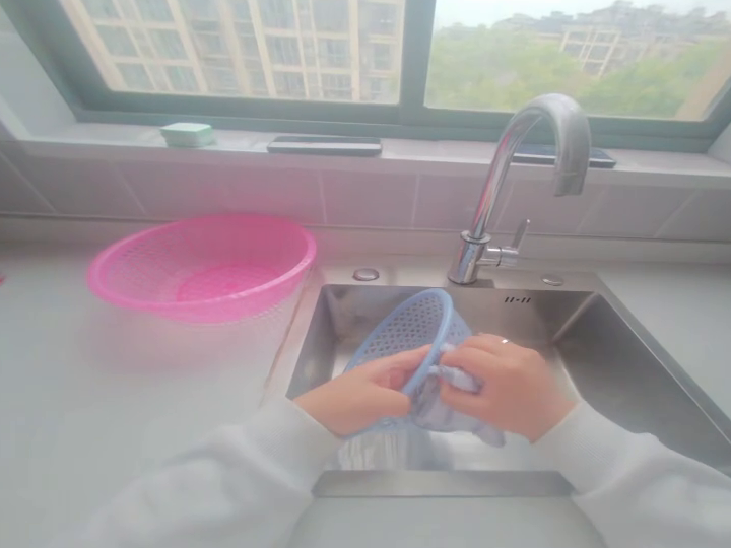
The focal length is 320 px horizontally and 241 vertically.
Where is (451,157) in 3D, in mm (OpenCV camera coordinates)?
(132, -235, 473)

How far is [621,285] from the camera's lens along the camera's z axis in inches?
22.30

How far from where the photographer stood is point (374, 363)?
0.980 ft

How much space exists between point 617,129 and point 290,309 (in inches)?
27.85

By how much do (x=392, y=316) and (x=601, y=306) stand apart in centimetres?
34.1

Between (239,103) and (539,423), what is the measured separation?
789 mm

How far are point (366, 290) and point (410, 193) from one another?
0.761 feet

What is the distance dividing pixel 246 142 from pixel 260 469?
0.54 m

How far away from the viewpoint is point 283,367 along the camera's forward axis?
15.36 inches

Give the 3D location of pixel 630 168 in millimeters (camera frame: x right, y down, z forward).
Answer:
(411, -219, 454)

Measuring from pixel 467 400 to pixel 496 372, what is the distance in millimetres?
47

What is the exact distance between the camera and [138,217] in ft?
1.97

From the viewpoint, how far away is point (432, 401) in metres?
0.29

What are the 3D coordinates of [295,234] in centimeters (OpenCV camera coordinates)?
(-11.8, -9.1, 57.8)

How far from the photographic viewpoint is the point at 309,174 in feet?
1.66

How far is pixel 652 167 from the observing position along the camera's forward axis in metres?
0.45

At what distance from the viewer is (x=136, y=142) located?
51.6cm

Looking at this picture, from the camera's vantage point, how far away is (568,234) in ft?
1.76
